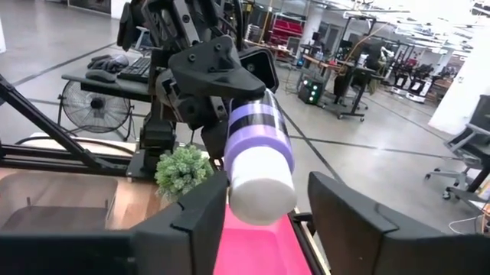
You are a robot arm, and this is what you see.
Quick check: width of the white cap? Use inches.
It's about 1.0 inches across.
